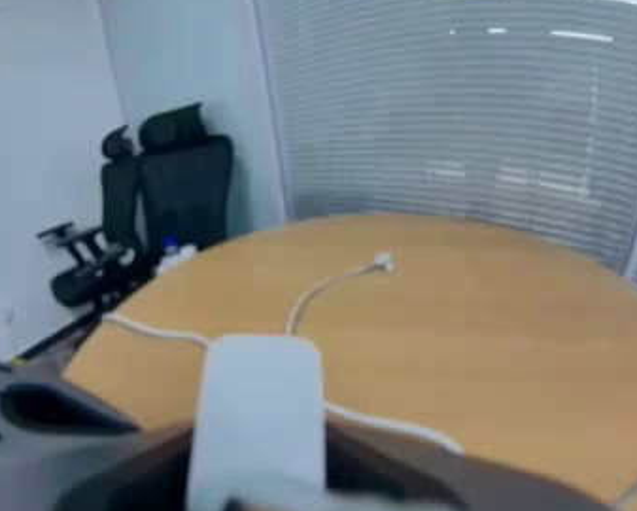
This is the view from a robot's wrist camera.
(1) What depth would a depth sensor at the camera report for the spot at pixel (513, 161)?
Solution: 646 mm
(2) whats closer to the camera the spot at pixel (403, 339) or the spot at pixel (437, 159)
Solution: the spot at pixel (403, 339)
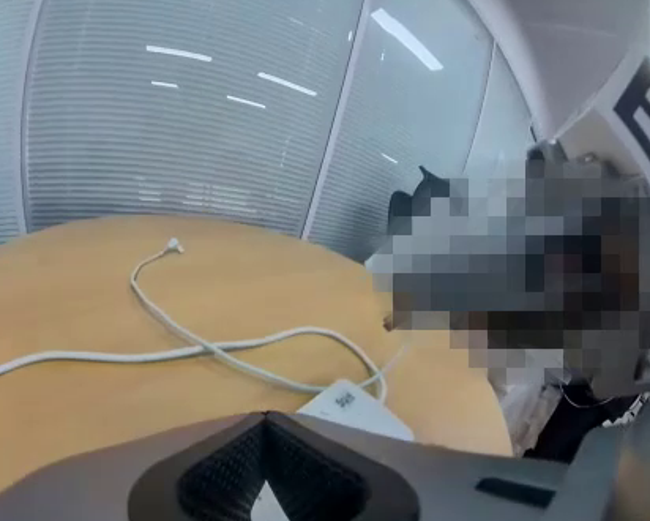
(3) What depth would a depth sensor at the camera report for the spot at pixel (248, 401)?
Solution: 184 mm
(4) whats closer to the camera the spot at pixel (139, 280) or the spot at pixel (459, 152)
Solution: the spot at pixel (139, 280)
